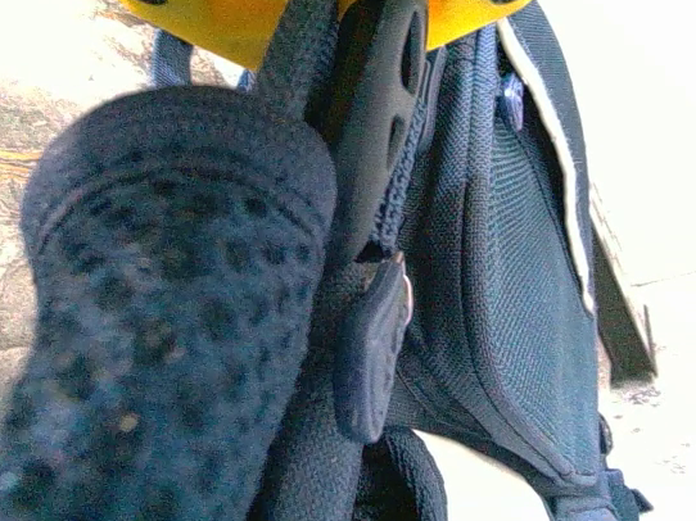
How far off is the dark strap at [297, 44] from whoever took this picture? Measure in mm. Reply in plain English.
The dark strap at [297, 44] sits 54 mm from the camera.
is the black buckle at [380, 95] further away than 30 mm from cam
Yes.
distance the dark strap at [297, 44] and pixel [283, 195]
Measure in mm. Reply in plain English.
The distance from the dark strap at [297, 44] to pixel [283, 195] is 18 mm.
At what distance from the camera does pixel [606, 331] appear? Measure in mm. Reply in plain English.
From the viewpoint of this photo, pixel [606, 331] is 618 mm away.
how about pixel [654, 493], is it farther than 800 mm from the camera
No.
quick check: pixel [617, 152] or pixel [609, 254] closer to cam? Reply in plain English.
Comparing pixel [617, 152] with pixel [609, 254], the nearer to the camera is pixel [609, 254].
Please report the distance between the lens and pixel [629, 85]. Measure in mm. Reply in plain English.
The photo places pixel [629, 85] at a depth of 772 mm.
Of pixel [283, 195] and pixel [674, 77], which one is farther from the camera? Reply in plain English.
Checking pixel [674, 77] against pixel [283, 195], the farther from the camera turns out to be pixel [674, 77].
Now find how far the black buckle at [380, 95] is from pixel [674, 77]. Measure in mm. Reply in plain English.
Measured in 3D, the distance from pixel [674, 77] to the black buckle at [380, 95] is 875 mm.
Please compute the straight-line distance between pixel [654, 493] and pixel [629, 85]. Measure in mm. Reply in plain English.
Taking depth into account, pixel [654, 493] and pixel [629, 85] are 589 mm apart.
